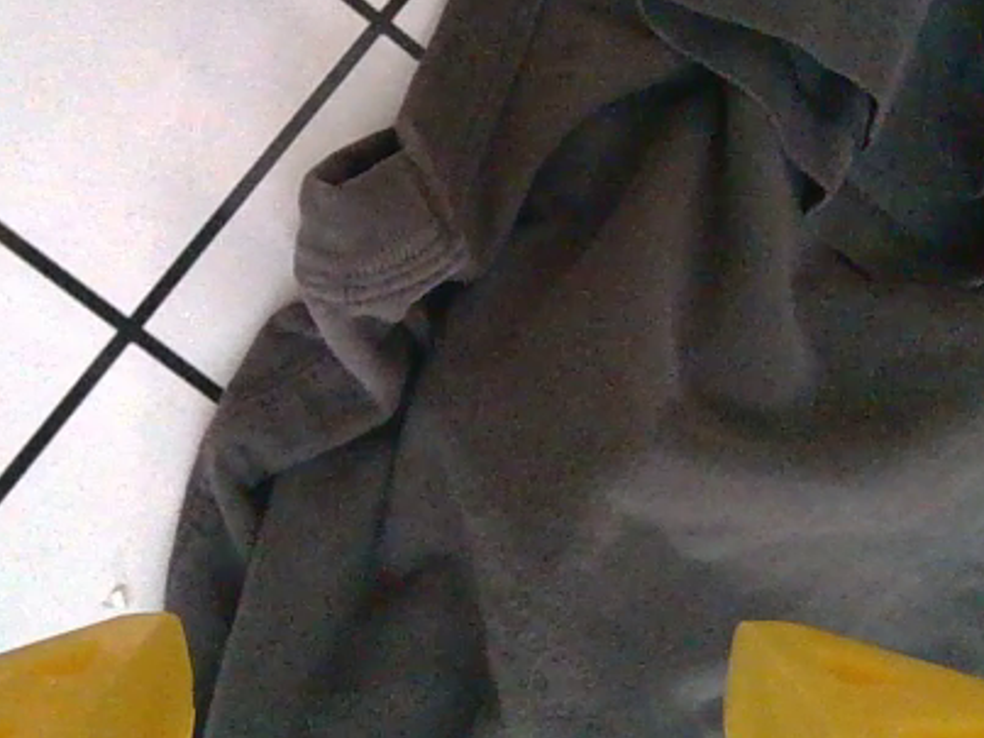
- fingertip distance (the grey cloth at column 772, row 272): 0.17m
